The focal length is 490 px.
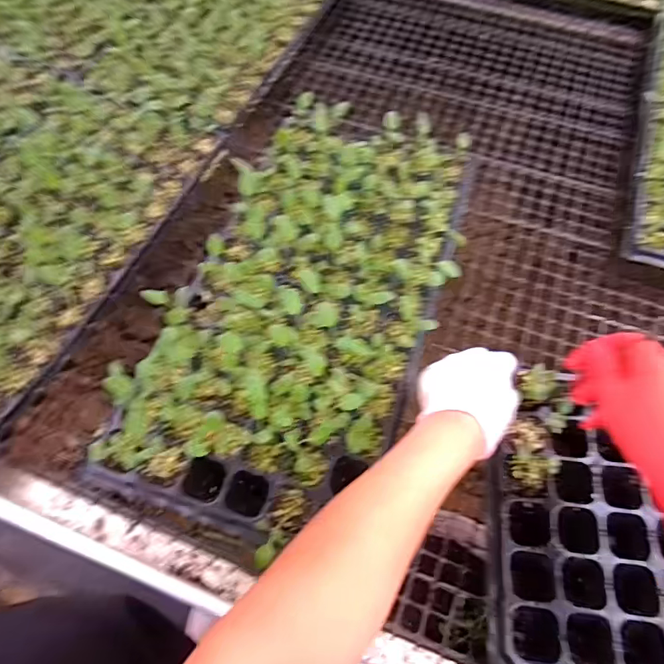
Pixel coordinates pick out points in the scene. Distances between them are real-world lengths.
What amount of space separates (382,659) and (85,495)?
0.314 m

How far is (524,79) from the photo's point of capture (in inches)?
31.06

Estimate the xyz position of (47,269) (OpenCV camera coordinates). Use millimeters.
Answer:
(-310, -67, 544)

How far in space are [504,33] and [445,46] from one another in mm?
106

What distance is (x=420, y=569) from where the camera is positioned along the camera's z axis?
1.450 ft

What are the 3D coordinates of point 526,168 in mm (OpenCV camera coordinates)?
(277, -232, 694)

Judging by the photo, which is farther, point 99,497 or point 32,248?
point 32,248

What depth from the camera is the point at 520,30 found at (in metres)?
0.839

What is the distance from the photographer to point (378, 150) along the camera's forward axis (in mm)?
630

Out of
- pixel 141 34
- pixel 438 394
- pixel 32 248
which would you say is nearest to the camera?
pixel 438 394

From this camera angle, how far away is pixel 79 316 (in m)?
0.548

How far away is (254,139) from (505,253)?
40.8 centimetres

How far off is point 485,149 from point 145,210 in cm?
48.5

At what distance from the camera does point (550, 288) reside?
0.596 m

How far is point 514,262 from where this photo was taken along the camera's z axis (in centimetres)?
61.7

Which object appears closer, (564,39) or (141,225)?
(141,225)

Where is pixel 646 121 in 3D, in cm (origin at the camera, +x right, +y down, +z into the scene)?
(43.4, -29.0, 67.0)

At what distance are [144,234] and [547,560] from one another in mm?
560

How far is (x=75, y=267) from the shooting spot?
56.5 cm

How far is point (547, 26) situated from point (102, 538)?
1004mm

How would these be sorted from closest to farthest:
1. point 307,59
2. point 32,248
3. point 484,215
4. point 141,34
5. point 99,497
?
point 99,497, point 32,248, point 484,215, point 141,34, point 307,59

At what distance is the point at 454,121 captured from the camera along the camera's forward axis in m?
0.736

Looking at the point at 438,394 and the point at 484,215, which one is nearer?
the point at 438,394
